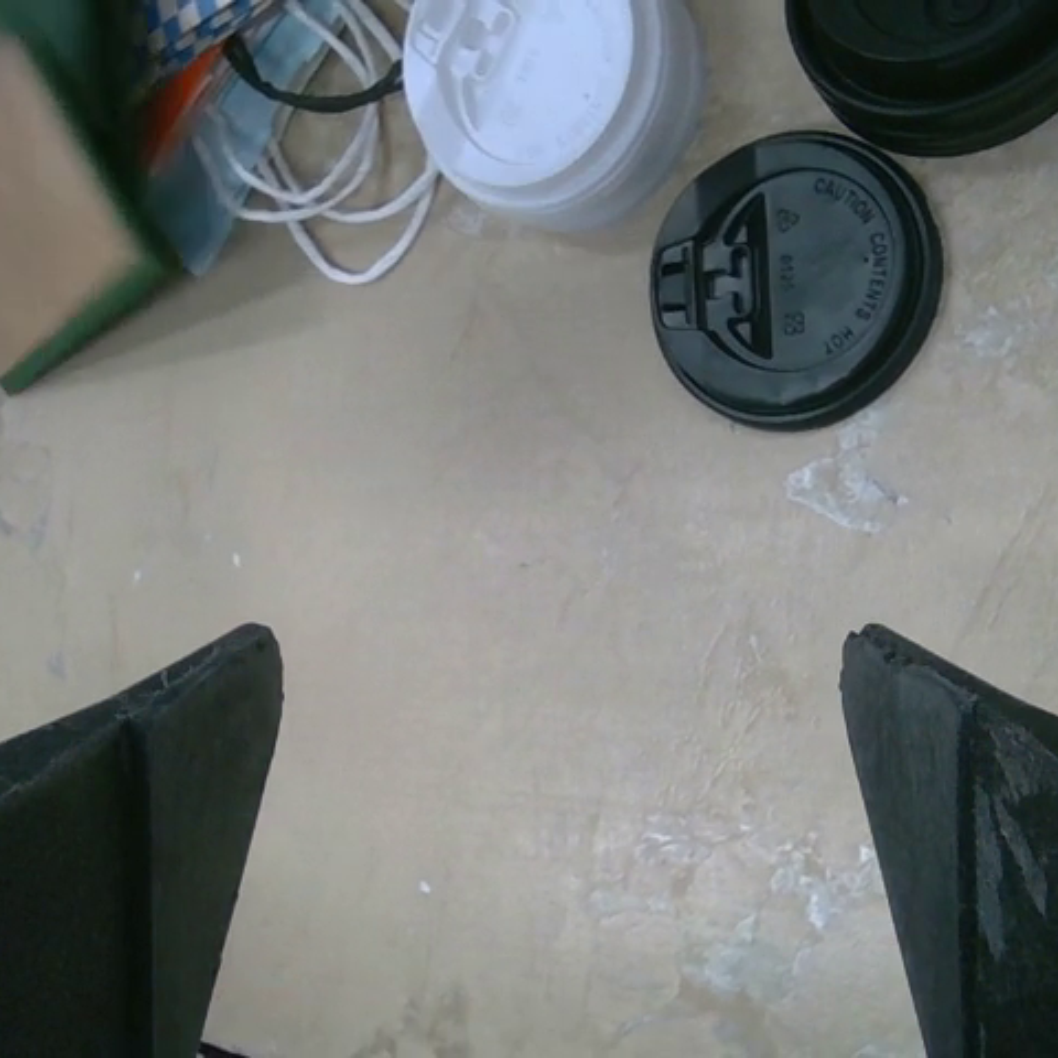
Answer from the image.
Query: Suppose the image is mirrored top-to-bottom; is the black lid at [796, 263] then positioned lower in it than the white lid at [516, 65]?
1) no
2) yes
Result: 1
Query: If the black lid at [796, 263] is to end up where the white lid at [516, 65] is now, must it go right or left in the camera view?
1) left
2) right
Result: 1
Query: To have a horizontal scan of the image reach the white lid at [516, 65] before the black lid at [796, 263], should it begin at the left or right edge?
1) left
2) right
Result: 1
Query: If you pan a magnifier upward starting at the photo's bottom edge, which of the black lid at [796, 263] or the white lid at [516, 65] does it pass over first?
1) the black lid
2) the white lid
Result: 1
